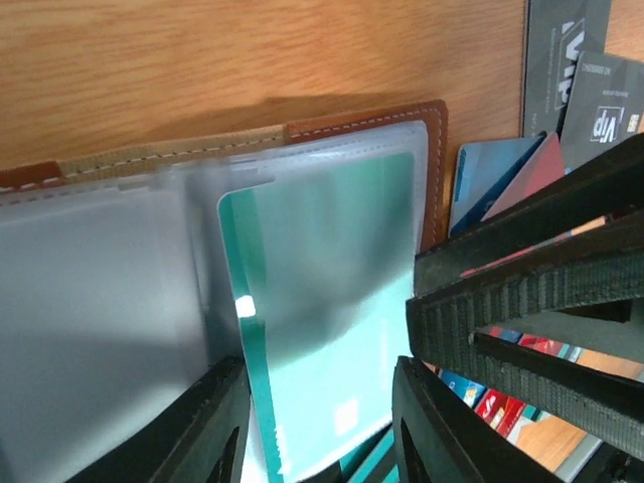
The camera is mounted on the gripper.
Sweeping sideways from the photo's centre, which direction gets you to the edge without ever passing the brown card holder at (435, 151), left or right?

left

After spinning the image half a turn, is the brown card holder at (435, 151) on the right-hand side?

no

